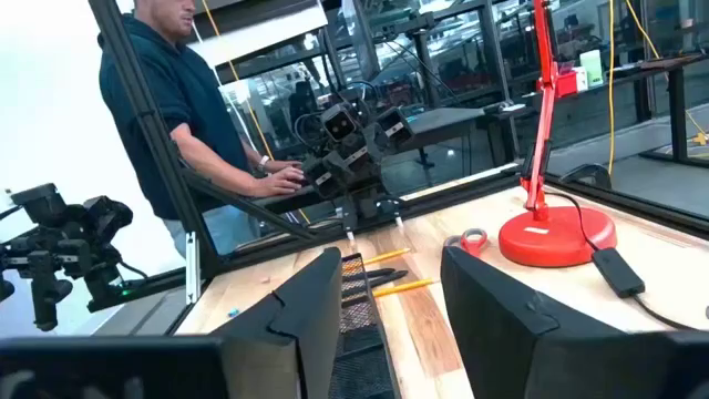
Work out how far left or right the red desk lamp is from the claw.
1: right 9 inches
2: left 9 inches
1
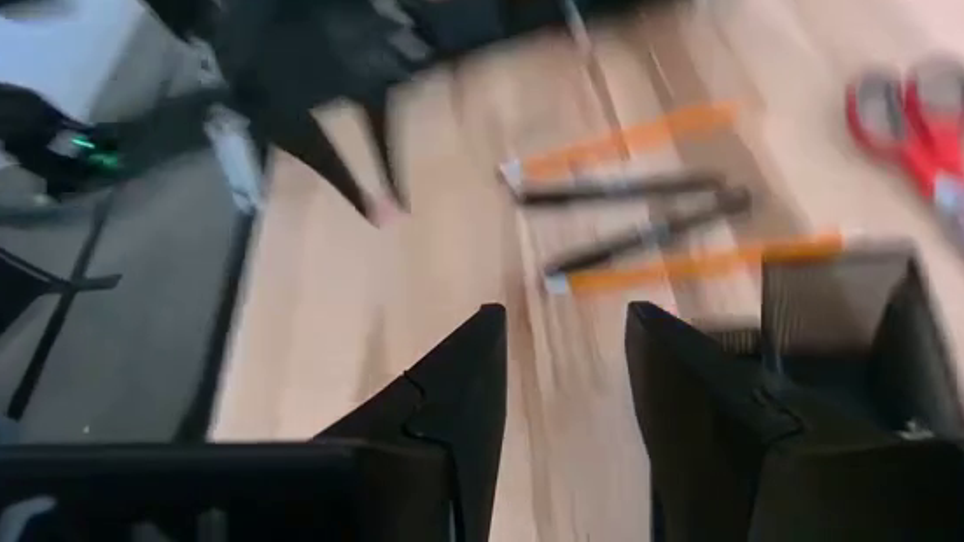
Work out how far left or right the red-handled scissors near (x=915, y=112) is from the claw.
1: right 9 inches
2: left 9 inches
1
